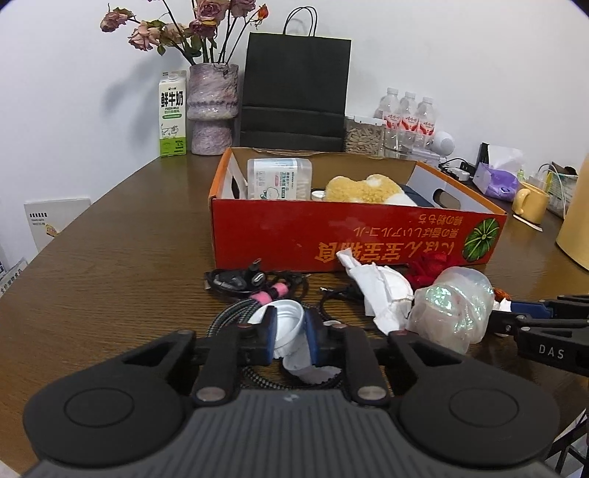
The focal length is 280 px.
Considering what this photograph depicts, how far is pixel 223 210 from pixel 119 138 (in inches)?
30.48

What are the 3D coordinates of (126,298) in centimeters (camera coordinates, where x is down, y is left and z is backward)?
(4.5, 14.3, -20.3)

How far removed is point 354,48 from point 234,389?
0.846 m

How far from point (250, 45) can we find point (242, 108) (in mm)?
170

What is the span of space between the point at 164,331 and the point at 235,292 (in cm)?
6.2

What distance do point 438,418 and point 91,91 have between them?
40.84 inches

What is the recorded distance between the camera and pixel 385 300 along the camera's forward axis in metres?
0.196

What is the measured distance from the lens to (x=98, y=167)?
74.0 cm

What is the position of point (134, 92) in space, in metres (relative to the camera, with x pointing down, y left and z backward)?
(-0.469, 0.480, -0.637)

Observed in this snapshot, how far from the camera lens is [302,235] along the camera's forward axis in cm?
22.7

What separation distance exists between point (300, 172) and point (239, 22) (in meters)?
0.585

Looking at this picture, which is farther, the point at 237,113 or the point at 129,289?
the point at 237,113

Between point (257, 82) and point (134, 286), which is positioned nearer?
point (134, 286)

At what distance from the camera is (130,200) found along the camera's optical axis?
1.269ft

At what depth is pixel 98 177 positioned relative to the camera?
0.757 m

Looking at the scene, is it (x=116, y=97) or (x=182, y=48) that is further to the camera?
(x=116, y=97)

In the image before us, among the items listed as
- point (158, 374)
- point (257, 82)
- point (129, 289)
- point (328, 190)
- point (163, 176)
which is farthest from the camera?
point (257, 82)

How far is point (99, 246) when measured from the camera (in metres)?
0.266

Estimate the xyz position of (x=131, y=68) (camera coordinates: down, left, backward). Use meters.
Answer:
(-0.538, 0.488, -0.596)

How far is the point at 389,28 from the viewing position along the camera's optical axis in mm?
584

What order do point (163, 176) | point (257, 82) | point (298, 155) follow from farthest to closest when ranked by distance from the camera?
point (257, 82), point (163, 176), point (298, 155)

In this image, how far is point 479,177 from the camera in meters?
0.640

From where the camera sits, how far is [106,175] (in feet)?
2.483
